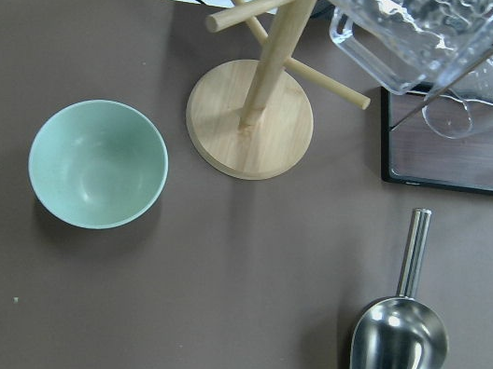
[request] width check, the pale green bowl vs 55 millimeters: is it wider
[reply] yes
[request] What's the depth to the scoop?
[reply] roughly 435 millimeters
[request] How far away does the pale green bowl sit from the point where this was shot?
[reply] roughly 472 millimeters
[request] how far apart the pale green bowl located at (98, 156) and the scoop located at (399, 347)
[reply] roughly 371 millimeters
